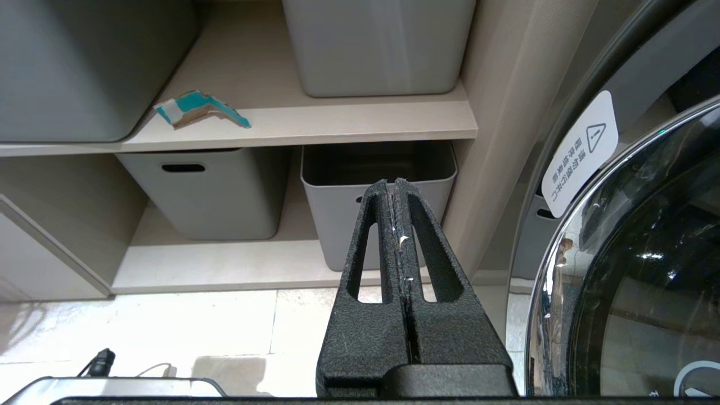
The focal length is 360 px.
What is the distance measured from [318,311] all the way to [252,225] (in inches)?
9.48

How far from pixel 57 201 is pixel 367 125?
0.597m

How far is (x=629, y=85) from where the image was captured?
0.224 metres

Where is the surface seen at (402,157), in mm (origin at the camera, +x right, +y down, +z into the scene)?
(107, -123, 944)

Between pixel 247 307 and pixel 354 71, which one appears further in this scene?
pixel 247 307

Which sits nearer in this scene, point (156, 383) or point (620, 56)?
point (620, 56)

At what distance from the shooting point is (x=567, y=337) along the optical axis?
29.7cm

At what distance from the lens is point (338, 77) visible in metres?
0.505

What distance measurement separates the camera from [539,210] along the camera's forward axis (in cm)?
34.6

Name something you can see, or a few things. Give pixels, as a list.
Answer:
- washer door (636, 280)

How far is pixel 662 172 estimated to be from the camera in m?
0.209

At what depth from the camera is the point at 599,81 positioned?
0.253m

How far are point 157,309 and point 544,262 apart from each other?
2.647ft

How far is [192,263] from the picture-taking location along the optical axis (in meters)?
0.829

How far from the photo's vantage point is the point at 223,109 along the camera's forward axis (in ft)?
1.641

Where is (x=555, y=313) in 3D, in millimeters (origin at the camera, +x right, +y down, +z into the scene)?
(164, 92, 303)

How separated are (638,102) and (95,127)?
56.6 centimetres

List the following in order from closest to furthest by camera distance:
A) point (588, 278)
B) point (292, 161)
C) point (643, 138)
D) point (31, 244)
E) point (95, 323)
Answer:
point (643, 138) → point (588, 278) → point (31, 244) → point (95, 323) → point (292, 161)
